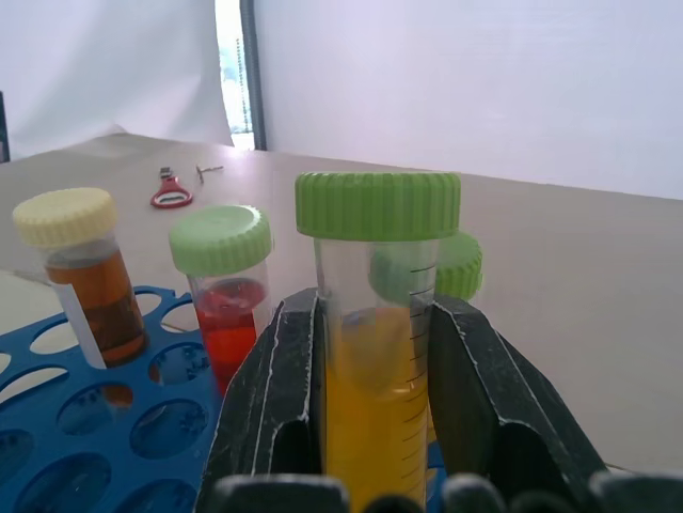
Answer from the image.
A string stretched from the point at column 328, row 296 to the point at column 321, row 338 would measure 9mm.
The image puts the point at column 291, row 340 at a depth of 72mm.
The camera's distance to the point at column 72, row 249 comes out to 167mm.
The front-to-back separation from the point at column 321, row 338 back to the point at column 121, row 307 is 105mm.
In camera coordinates, the point at column 398, row 220 has a depth of 75mm.
